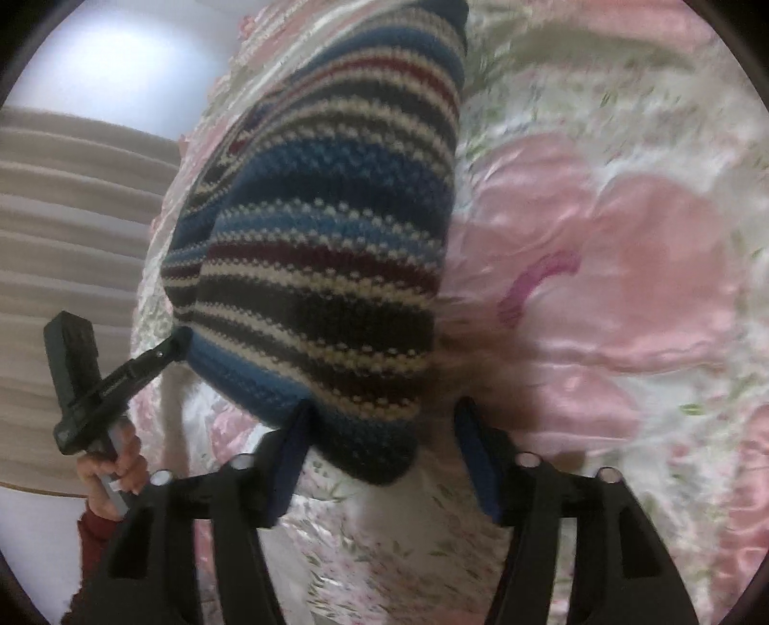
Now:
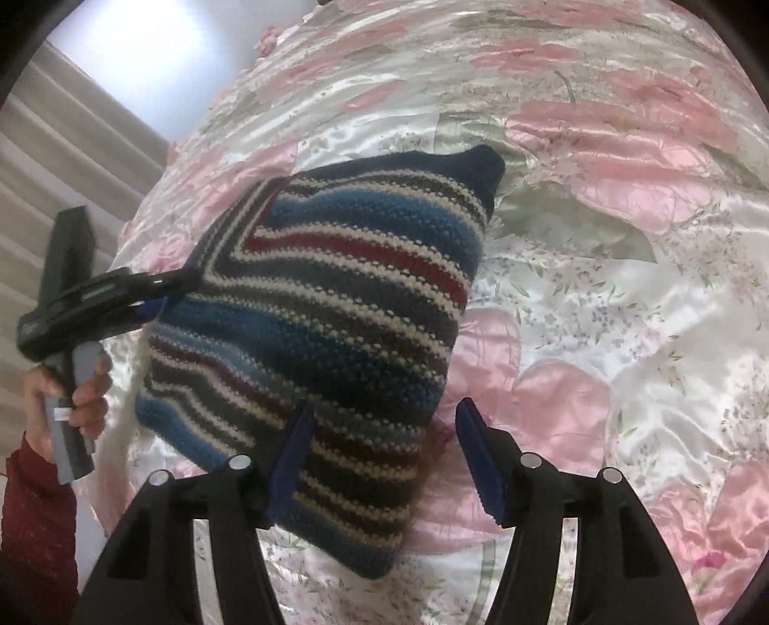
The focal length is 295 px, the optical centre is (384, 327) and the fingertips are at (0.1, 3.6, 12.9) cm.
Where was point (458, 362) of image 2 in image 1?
[515, 197]
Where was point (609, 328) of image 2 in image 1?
[680, 132]
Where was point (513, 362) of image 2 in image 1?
[583, 183]
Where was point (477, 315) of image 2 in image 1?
[519, 144]
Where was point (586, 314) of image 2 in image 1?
[647, 121]
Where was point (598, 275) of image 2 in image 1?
[642, 84]
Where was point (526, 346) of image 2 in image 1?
[593, 163]
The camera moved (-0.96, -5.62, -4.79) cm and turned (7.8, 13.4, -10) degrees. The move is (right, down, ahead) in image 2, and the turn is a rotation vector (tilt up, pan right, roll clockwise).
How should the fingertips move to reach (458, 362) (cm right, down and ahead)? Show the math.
In image 1: (515, 197)
Lens distortion: too large to triangulate
Depth by eye ≈ 18.3 cm
Right of the camera ≈ 4.7 cm
Down from the camera ≈ 2.3 cm
From the fingertips = (right, down, depth) − fingertips = (4.7, 2.3, 18.3) − (0.1, 3.6, 12.9) = (4.6, -1.3, 5.4) cm
Between the fingers? no
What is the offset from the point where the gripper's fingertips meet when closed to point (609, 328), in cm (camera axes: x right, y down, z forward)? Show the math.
In image 1: (680, 132)
Lens distortion: too large to triangulate
Depth by eye ≈ 14.6 cm
Right of the camera ≈ 14.2 cm
Down from the camera ≈ 0.1 cm
From the fingertips = (right, down, depth) − fingertips = (14.2, 0.1, 14.6) − (0.1, 3.6, 12.9) = (14.1, -3.5, 1.7) cm
Between the fingers? no
